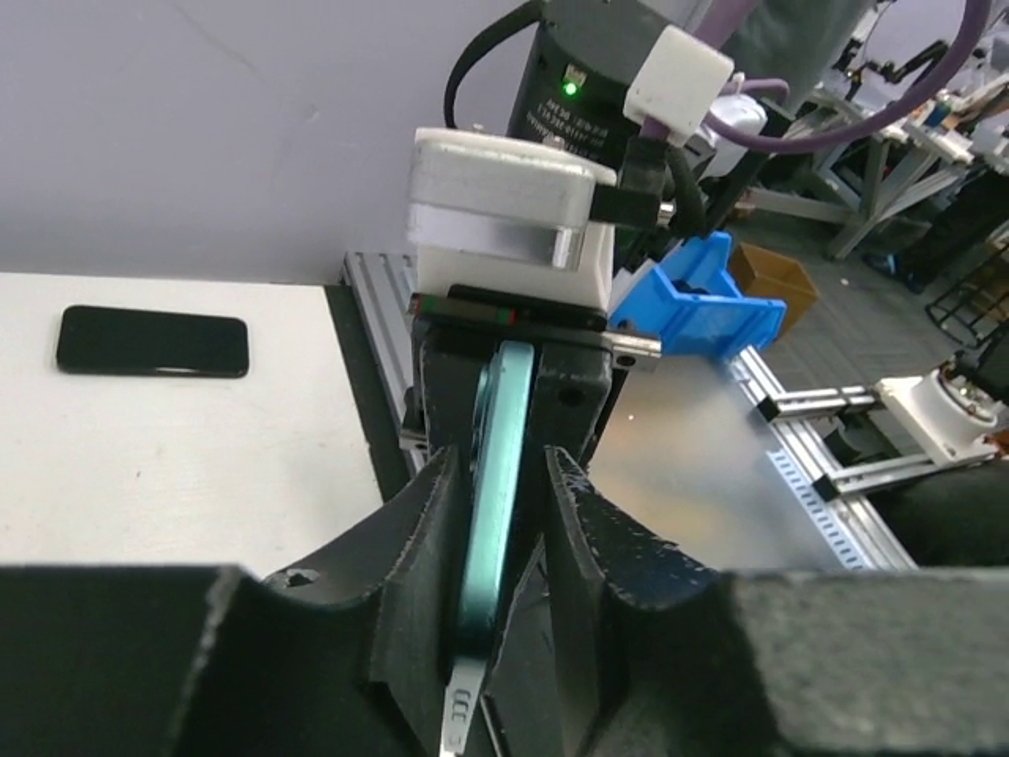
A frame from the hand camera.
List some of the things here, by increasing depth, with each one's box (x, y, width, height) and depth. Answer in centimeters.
- black smartphone: [57, 304, 192, 74]; 51.8 cm
- brown cardboard box: [728, 243, 92, 94]; 242.9 cm

